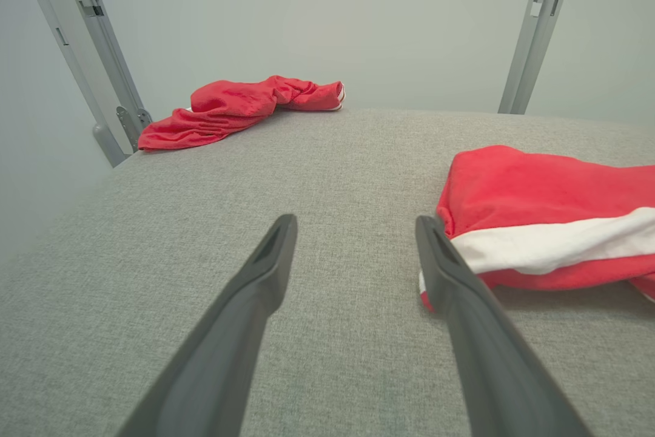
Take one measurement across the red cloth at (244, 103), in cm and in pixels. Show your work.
Physical span ~ 26.2 cm
Opposite edges: (143, 131), (316, 84)
Apparent span = sqrt((316 - 143)**2 + (131 - 84)**2) = 179 px
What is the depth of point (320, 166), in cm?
30.5
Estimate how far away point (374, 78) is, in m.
0.71
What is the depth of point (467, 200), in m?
0.19
